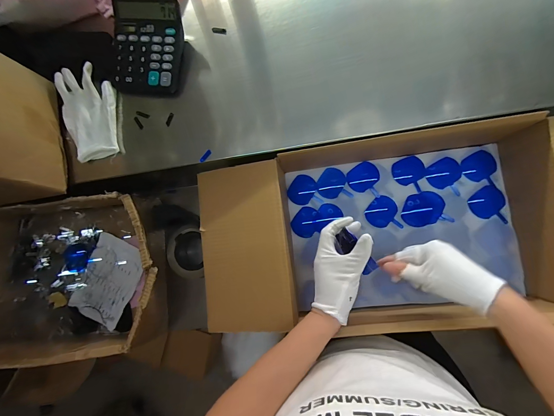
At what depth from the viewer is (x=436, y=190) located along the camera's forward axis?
0.49 metres

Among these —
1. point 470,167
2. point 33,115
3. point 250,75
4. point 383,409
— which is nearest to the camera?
point 383,409

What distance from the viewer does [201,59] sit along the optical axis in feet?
1.67

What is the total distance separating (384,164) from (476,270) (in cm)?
24.7

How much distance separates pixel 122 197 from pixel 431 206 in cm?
54.8

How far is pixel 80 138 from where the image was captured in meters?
0.46

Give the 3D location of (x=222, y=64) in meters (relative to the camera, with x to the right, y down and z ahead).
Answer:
(-0.174, -0.456, 0.853)

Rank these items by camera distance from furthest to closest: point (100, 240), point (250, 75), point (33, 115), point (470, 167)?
point (250, 75) > point (100, 240) > point (470, 167) > point (33, 115)

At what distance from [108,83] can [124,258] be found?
0.35m

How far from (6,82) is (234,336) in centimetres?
94.4

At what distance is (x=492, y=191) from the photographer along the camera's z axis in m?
0.48

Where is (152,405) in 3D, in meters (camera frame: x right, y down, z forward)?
(-0.602, 0.952, 1.296)

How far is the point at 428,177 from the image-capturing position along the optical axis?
1.634ft

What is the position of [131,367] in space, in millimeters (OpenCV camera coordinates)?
(-619, 679, 1145)

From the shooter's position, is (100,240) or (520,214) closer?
(520,214)

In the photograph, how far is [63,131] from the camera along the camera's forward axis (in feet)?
1.56

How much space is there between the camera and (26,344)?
565 mm

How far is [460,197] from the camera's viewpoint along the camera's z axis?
48.7cm

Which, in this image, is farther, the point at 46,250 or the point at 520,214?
the point at 46,250

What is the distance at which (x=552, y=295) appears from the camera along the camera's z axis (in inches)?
15.66

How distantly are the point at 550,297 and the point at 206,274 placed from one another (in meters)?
0.53

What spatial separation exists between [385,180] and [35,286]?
78.2cm

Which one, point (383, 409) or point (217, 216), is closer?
point (383, 409)
